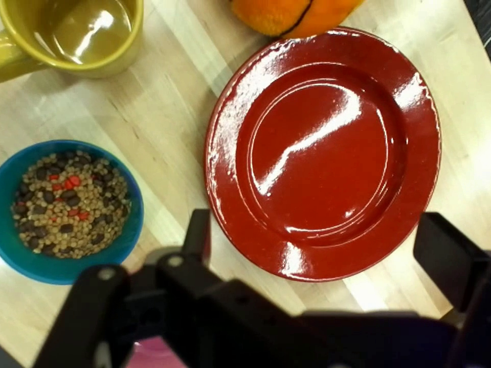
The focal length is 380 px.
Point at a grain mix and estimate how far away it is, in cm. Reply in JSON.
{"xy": [71, 207], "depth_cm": 32.7}
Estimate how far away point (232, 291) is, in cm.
9.3
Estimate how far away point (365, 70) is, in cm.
36.8
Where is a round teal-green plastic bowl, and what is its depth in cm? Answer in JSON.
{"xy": [50, 270], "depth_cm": 31.0}
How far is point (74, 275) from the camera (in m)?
0.308
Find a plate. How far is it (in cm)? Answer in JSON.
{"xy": [323, 151], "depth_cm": 39.3}
